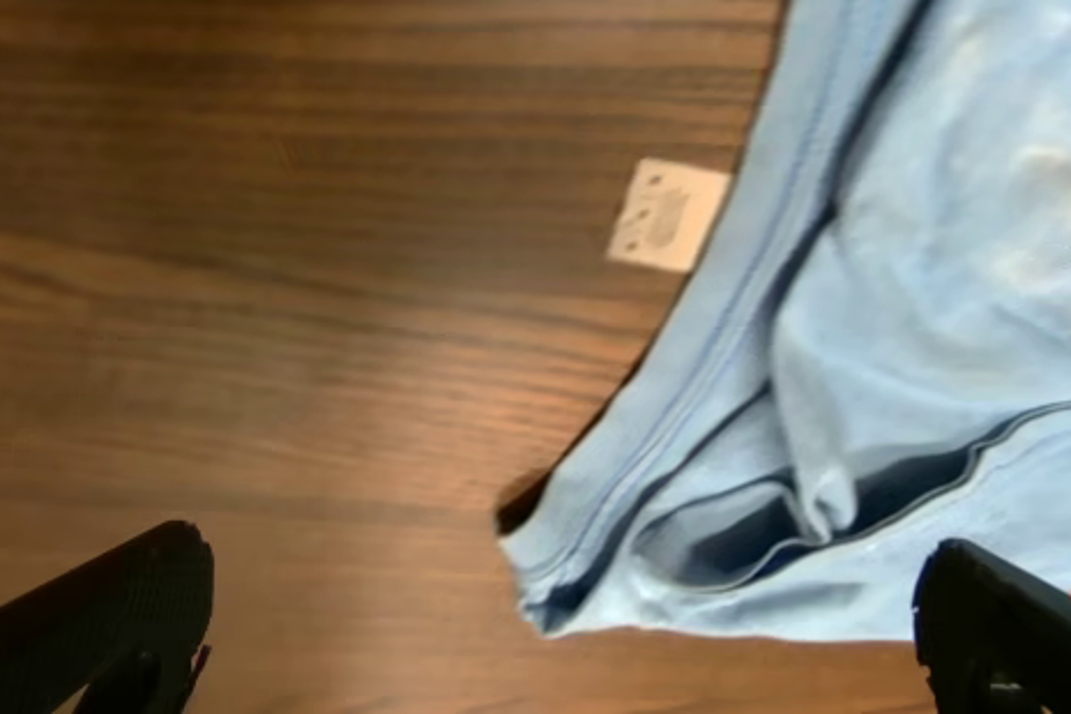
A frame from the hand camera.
What is the depth value of the small white sewn-in label located at x=675, y=192? Reply in plain English. Looks like 179 millimeters.
Looking at the small white sewn-in label located at x=675, y=192, how wide is it? Reply in plain English. 23 millimeters or so.
